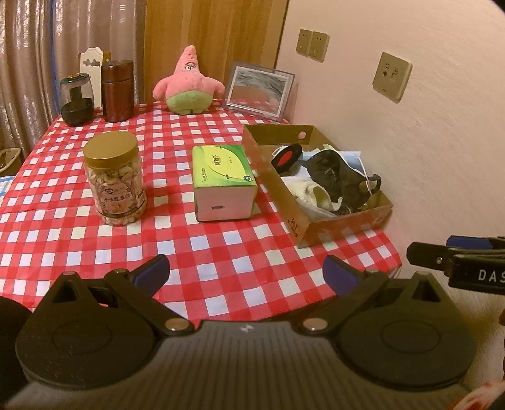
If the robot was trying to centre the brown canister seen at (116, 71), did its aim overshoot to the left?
No

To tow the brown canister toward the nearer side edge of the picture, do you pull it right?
No

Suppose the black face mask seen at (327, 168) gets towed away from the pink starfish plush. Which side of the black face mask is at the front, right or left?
Right

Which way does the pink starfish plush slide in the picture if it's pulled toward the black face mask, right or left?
Right

